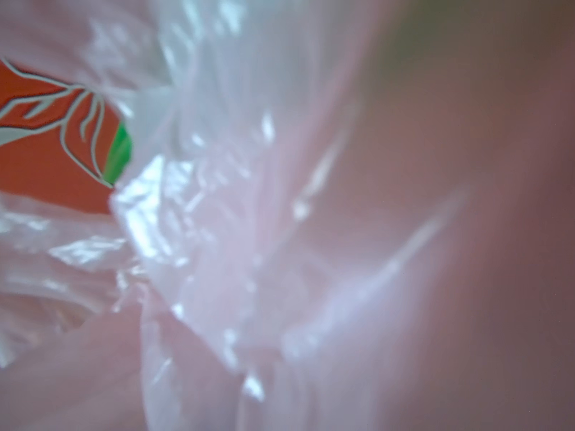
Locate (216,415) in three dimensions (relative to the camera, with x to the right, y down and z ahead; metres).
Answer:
(-0.048, 0.128, 0.171)

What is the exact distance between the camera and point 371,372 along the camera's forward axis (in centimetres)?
11.3

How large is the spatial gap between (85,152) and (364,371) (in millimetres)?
529

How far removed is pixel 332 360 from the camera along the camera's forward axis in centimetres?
12.7

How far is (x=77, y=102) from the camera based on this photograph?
1.373ft

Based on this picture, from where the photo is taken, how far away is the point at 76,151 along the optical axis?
42.7 cm

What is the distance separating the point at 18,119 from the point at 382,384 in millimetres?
564

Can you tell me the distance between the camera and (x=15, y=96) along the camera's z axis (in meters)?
0.376

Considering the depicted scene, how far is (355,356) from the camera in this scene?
120mm

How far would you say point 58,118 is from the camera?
0.408 metres

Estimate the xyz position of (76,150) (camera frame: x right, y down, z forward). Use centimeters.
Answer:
(-35.8, -10.4, 42.7)

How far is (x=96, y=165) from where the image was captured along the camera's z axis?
0.446m

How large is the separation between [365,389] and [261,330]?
109 mm

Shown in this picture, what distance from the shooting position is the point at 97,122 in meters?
0.438

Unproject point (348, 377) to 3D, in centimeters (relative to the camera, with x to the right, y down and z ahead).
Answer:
(1.9, 4.6, 7.3)
